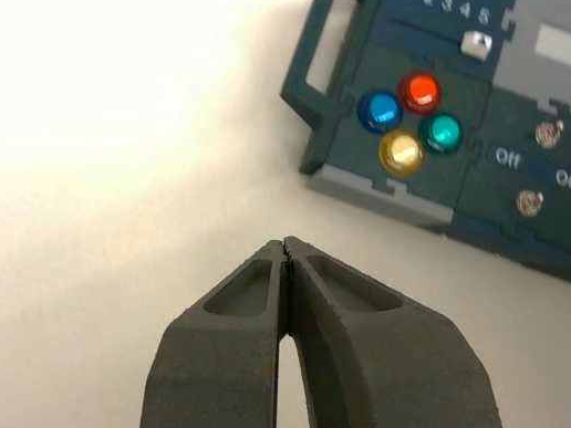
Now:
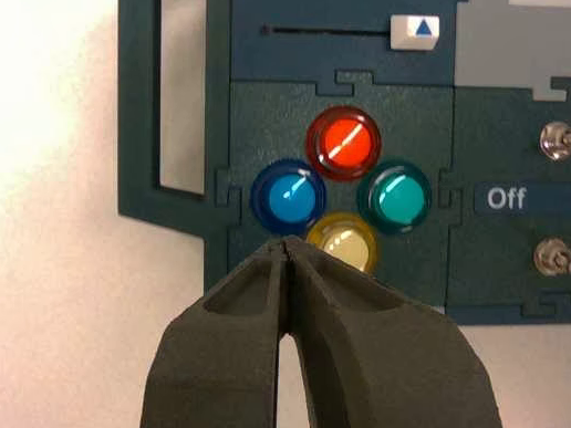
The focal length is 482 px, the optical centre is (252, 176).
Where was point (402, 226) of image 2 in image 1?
[441, 150]
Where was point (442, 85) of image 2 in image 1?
[484, 80]
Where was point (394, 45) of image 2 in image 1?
[463, 48]
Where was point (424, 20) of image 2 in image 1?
[483, 36]
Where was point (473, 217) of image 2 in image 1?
[484, 161]
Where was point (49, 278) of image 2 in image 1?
[190, 147]
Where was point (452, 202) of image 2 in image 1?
[474, 148]
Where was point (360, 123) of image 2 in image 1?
[432, 84]
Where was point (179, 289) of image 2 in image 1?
[271, 184]
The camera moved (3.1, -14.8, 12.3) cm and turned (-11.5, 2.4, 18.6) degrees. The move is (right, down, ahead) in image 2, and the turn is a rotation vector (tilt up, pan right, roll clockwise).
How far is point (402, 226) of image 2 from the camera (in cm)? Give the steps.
Match in image 1: (441, 150)
Lens distortion: small
With the camera's turn undone = (441, 150) rotated by (11.5, -2.4, -18.6) degrees = (392, -5)
Parallax in y = -5 - 226 = -231 px
Pixels from centre = -5 - 176 = -181 px
Depth = (focal length * move down - pixels from centre * move ahead) / parallax = (482 * (-14.8) - (-181) * 12.3) / (-231) = (-7133.6 - (-2226.3)) / (-231) = -4907.3 / (-231) = 21.2 cm
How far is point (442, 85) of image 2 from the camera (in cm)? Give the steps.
Match in image 1: (484, 80)
Lens distortion: small
With the camera's turn undone = (484, 80) rotated by (11.5, -2.4, -18.6) degrees = (416, -94)
Parallax in y = -94 - 85 = -179 px
Pixels from centre = -94 - 176 = -270 px
Depth = (focal length * move down - pixels from centre * move ahead) / parallax = (482 * (-14.8) - (-270) * 12.3) / (-179) = (-7133.6 - (-3321)) / (-179) = -3812.6 / (-179) = 21.3 cm
